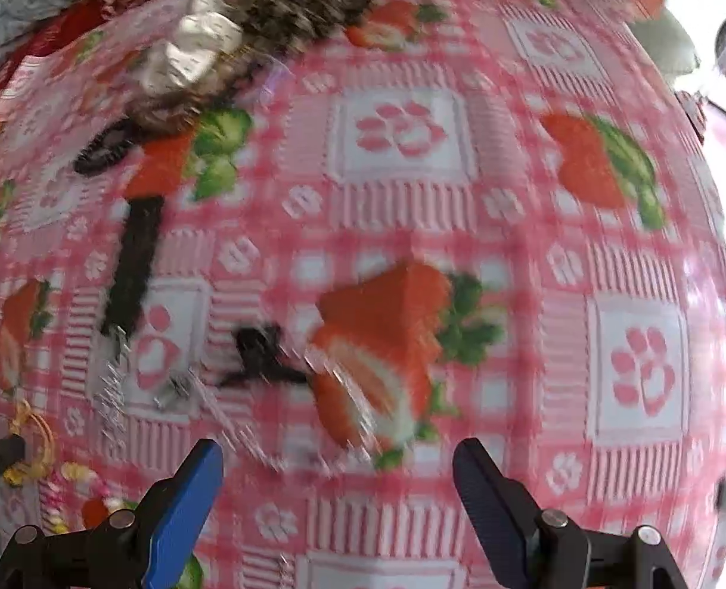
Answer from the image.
the point at (459, 161) observed depth (m): 0.177
3D distance between the point at (285, 83) and the point at (108, 488) (m): 0.263
line length the point at (29, 373) to the point at (459, 161) (m): 0.291
range the point at (309, 160) to the point at (414, 90) (m): 0.080
the point at (595, 461) vs the point at (414, 90) nearer camera: point at (595, 461)
the point at (285, 83) distance from lens (m): 0.208
